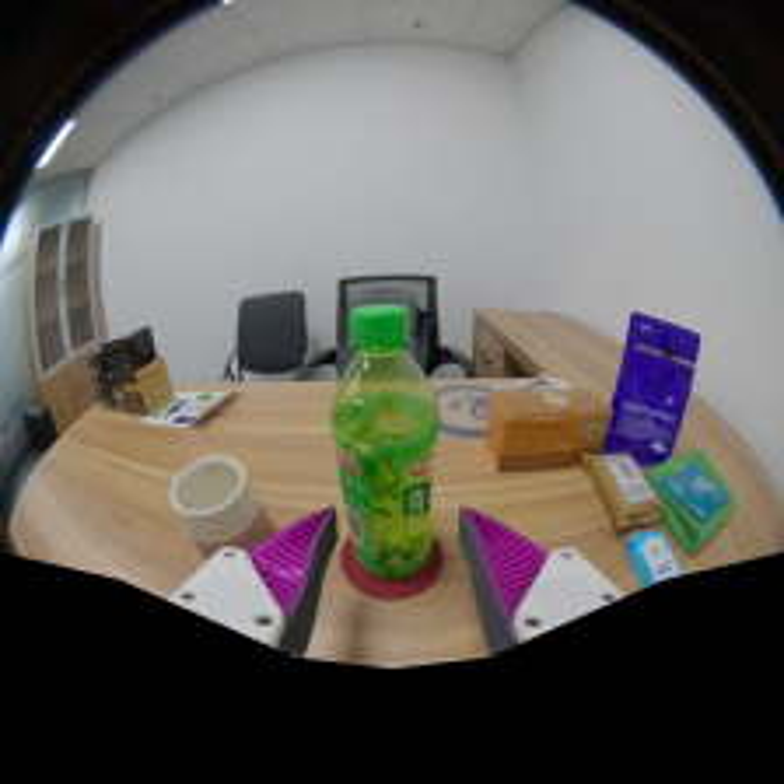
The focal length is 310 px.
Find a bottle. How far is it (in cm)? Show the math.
Pixel: (386, 411)
Endpoints: (337, 441), (435, 441)
Size in pixels = 435 - 337 = 98 px
Actual size: about 4.9 cm
Distance from the camera = focal length * actual size / size in pixels = 310 * 4.9 / 98 = 15.5 cm
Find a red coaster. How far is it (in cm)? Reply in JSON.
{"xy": [355, 572], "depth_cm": 21.9}
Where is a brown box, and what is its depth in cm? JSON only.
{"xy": [526, 428], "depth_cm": 30.1}
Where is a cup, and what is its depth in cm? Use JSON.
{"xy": [215, 495], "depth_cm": 23.9}
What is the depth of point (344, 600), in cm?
19.6
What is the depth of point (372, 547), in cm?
18.3
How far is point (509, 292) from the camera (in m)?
1.541
